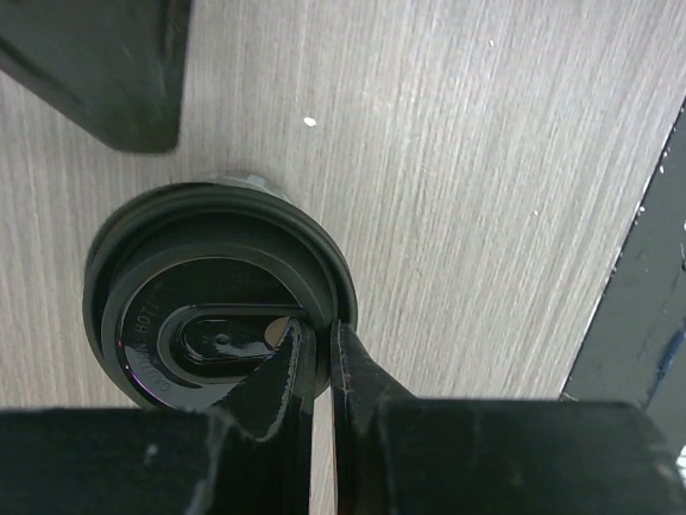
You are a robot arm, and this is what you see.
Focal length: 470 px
In this picture, how far from the camera is pixel x=621, y=127? (in inches) Leave out the unit.
Answer:
9.9
Is it the case that pixel x=170, y=325 lies farther from the camera than pixel x=488, y=366?
Answer:
No.
What's the range from the camera to pixel x=416, y=14? (in inches) Leave out the unit.
Answer:
8.9
i need the depth for pixel x=453, y=163
(in inches) Leave out the unit.
Answer:
10.0
From the camera, how far is pixel x=125, y=177? (in inches) Leave out the unit.
Answer:
9.6
How far from the camera would you say pixel x=256, y=418 is? (in inches) Leave out the unit.
Answer:
2.8
